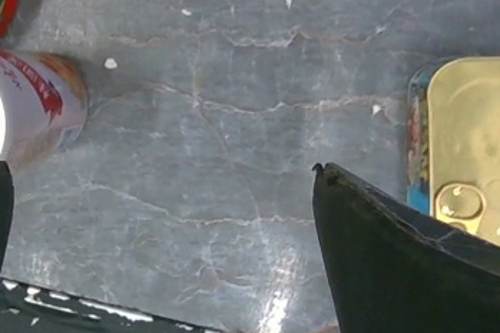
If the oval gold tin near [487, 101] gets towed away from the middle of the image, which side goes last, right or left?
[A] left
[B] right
A

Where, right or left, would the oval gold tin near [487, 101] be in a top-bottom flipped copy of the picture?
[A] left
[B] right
B

